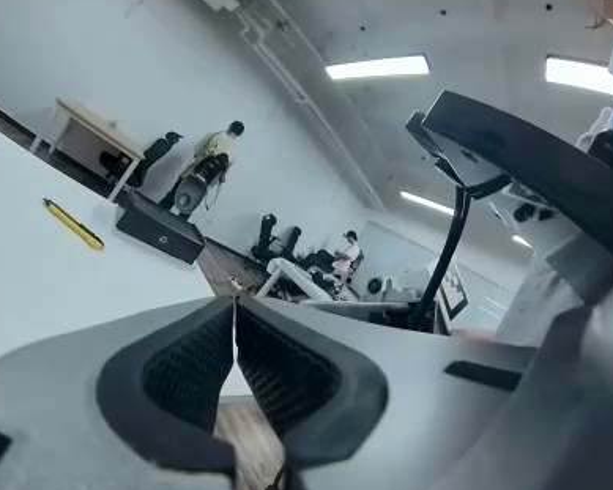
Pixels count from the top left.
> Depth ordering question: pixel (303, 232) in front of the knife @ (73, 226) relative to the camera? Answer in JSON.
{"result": false}
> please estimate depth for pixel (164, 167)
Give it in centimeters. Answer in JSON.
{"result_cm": 276.0}
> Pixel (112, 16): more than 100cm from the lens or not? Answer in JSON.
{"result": true}
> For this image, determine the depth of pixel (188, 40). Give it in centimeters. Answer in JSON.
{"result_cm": 207.2}
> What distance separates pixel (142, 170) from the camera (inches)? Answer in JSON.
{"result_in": 88.2}
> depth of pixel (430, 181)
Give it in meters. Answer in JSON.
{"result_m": 5.183}
